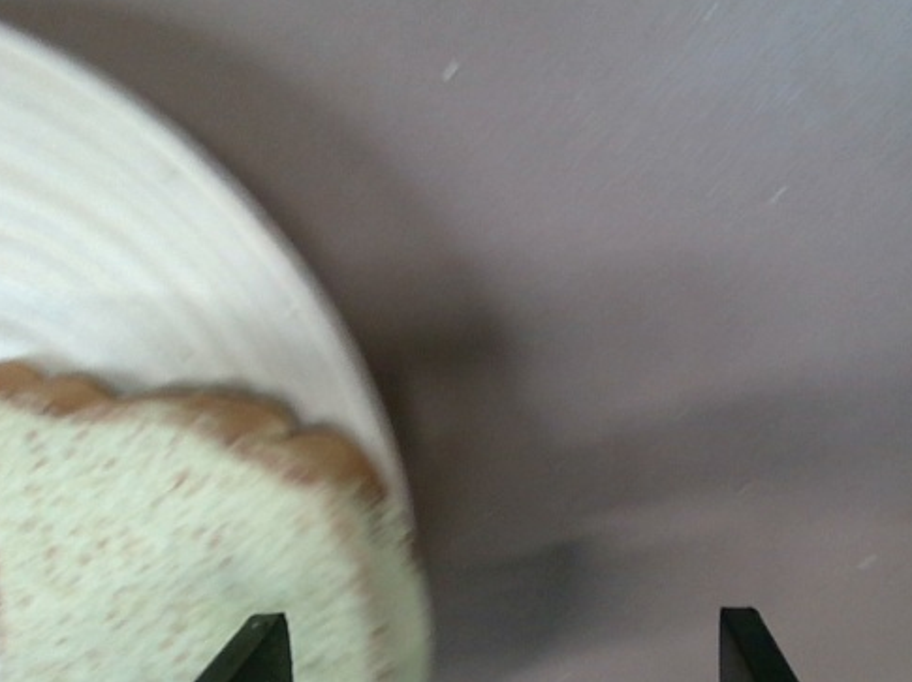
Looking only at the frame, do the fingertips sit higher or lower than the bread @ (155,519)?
Lower
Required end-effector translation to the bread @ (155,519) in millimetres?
Left: 90 millimeters, up: 16 millimeters, forward: 22 millimeters
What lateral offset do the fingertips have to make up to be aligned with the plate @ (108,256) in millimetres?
Left: 105 millimeters
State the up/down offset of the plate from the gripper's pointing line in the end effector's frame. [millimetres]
Up: 83 millimeters
